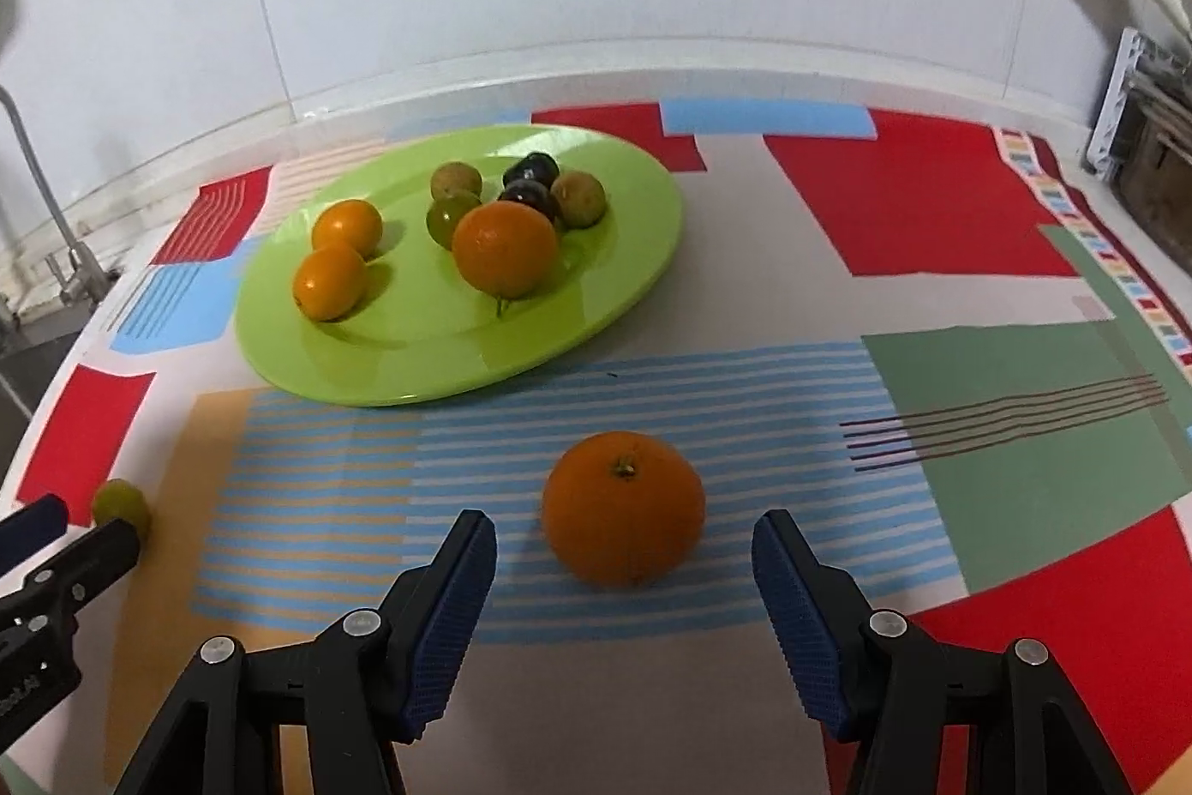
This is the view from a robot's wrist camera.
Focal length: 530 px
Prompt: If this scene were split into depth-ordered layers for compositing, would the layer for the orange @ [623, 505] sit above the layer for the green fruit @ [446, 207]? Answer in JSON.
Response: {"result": "yes"}

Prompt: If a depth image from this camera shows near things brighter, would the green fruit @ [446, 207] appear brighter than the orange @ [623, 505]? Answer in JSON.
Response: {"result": "no"}

